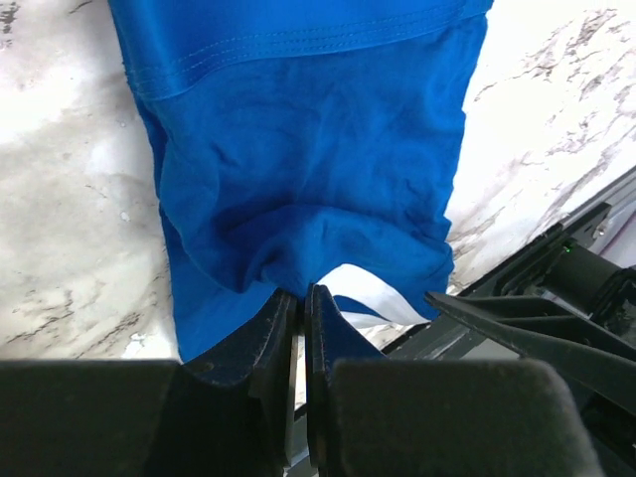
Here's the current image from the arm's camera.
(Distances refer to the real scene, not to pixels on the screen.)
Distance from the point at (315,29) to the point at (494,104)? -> 15.2 centimetres
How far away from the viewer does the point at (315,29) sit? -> 13.3 centimetres
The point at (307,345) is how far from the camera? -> 8.6 centimetres
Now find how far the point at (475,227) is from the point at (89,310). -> 27.1 centimetres
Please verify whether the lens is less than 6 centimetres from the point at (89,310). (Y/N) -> N
